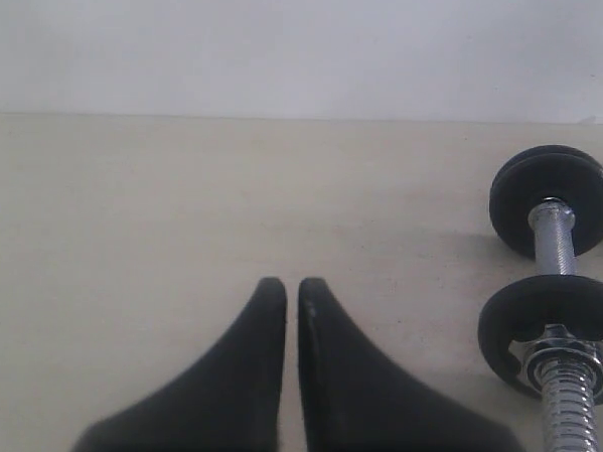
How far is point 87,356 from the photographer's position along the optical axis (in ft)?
1.074

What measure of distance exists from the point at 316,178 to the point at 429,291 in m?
0.193

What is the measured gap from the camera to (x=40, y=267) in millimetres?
400

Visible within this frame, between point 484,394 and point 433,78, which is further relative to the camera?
point 433,78

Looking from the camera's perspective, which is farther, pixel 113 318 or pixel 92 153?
pixel 92 153

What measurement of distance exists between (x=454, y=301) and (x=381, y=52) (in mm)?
353

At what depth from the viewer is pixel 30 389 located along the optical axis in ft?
1.006

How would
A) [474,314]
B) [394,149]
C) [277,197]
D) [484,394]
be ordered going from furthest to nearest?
[394,149]
[277,197]
[474,314]
[484,394]

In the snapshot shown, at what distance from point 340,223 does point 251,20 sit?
0.978ft

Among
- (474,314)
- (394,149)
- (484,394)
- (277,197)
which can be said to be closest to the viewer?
(484,394)

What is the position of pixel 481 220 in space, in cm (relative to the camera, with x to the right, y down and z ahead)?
(16.6, -0.5, 46.0)

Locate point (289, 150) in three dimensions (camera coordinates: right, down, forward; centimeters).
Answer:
(-1.4, -8.9, 57.9)

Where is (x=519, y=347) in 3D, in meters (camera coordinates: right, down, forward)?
(0.118, 0.066, 0.276)

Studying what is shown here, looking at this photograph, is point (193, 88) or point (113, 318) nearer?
point (113, 318)

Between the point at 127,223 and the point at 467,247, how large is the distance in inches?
11.85

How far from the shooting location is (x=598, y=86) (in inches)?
23.71

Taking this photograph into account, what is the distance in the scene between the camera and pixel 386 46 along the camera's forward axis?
59.6cm

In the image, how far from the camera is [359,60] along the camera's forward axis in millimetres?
609

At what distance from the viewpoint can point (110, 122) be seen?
0.638 meters

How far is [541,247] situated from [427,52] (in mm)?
338

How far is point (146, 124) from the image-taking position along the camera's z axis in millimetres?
637

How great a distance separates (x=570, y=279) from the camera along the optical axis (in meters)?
0.265

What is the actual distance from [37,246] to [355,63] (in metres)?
0.411
